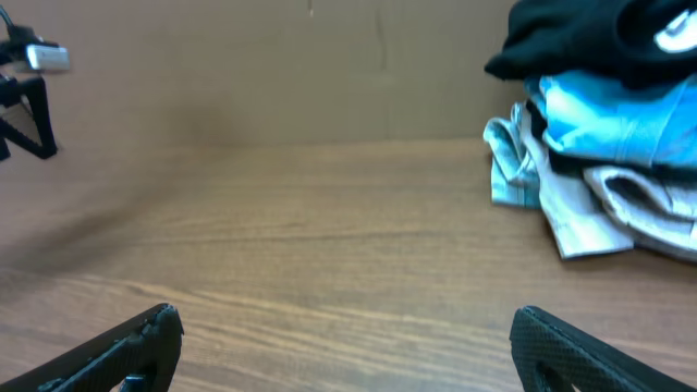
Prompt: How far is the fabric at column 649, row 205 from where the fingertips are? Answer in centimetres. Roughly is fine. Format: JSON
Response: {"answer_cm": 30}

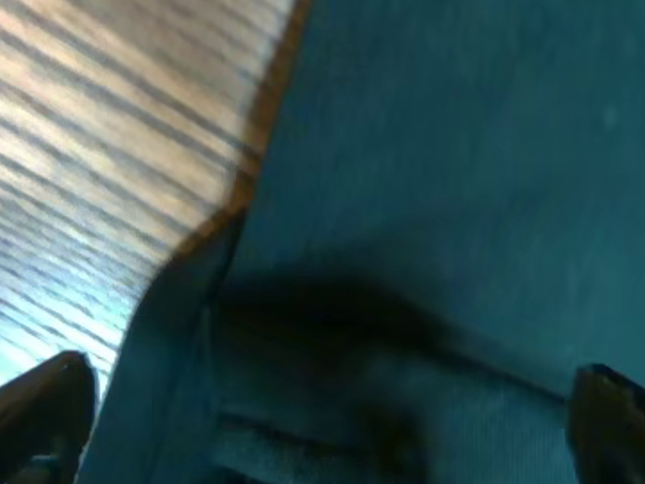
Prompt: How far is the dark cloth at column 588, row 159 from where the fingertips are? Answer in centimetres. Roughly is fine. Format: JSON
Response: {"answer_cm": 8}

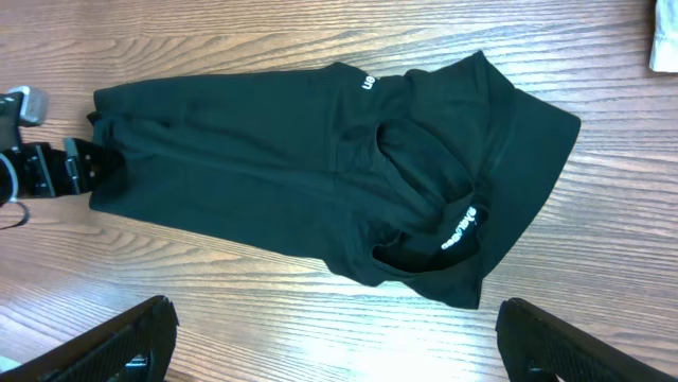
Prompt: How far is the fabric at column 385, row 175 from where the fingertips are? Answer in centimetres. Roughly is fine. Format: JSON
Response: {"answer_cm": 29}

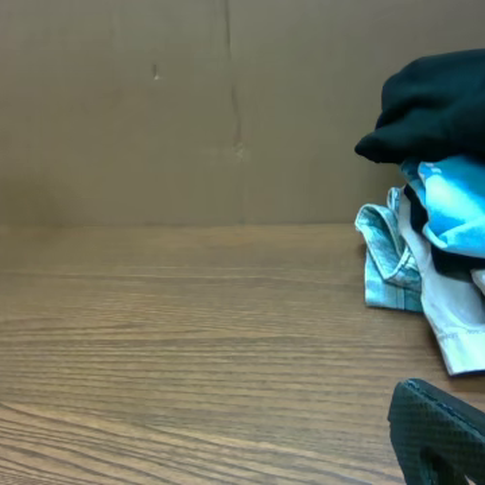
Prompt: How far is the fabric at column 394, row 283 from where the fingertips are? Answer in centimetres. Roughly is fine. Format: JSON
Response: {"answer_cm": 35}

